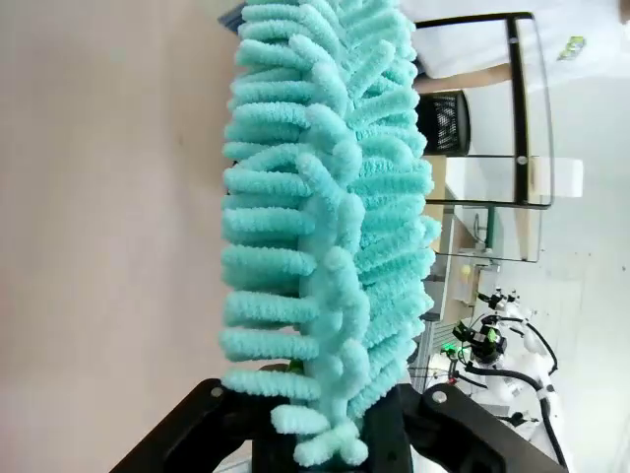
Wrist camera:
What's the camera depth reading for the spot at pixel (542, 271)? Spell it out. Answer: one hundred twenty-four inches
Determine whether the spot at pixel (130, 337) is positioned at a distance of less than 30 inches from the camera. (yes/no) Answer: yes
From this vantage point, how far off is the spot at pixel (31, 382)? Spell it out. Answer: nine inches
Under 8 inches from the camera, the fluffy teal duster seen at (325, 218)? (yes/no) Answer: yes
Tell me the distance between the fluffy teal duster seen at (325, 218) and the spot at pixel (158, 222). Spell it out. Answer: thirteen inches
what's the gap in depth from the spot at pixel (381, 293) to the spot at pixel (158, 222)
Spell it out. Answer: eleven inches
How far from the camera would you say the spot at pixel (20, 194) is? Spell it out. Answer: nine inches
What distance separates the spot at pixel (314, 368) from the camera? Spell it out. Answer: three inches
